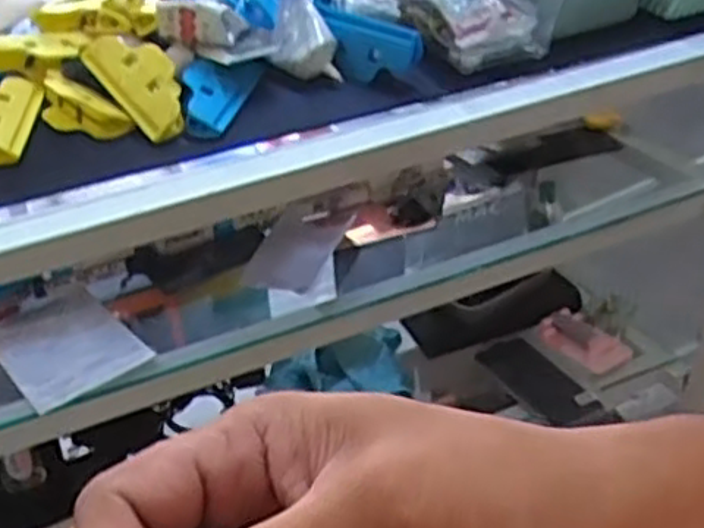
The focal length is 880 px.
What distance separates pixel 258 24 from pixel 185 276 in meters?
0.28

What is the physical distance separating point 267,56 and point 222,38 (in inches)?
1.50

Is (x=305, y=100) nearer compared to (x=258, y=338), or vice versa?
(x=305, y=100)

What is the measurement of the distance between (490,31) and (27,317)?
0.47 m

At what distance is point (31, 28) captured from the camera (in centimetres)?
67.9

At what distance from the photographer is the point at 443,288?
809 mm

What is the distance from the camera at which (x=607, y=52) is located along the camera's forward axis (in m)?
0.70

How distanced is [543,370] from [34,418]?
0.59 m

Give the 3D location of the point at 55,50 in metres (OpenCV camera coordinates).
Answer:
(-0.224, -0.161, 0.654)

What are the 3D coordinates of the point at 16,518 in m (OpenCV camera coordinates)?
(-0.355, 0.269, 0.920)

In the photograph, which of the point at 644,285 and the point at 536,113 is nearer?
the point at 536,113

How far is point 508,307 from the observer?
1.10 metres

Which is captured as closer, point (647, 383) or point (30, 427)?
point (30, 427)

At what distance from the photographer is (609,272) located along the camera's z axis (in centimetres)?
114.7

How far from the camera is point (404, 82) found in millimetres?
661

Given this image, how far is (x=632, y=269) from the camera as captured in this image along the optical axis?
3.731 ft

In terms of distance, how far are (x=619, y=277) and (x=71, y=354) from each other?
723mm

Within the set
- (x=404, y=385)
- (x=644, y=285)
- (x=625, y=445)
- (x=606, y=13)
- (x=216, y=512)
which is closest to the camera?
(x=216, y=512)

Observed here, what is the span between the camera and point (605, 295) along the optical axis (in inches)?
46.57

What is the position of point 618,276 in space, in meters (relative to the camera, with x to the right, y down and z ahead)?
(0.344, 0.016, 1.153)

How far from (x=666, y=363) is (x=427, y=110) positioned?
57.9cm

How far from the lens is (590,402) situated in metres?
1.01

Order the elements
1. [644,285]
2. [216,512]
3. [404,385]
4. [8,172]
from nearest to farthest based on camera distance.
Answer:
[216,512]
[8,172]
[404,385]
[644,285]
